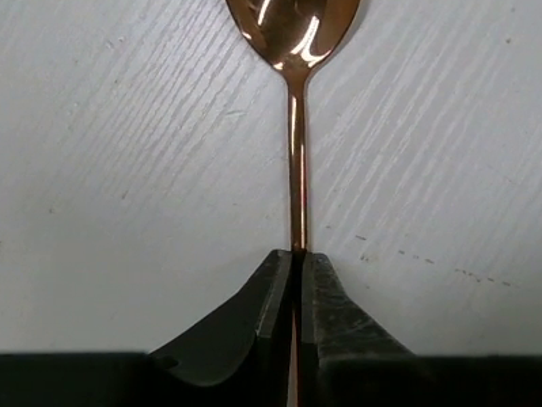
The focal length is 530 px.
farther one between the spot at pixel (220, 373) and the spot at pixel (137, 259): the spot at pixel (137, 259)
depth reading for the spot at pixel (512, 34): 14.1 cm
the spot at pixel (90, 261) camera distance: 15.6 cm
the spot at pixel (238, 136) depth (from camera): 15.1 cm
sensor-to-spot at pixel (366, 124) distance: 14.6 cm
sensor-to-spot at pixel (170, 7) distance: 15.2 cm
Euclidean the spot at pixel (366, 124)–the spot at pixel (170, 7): 6.4 cm
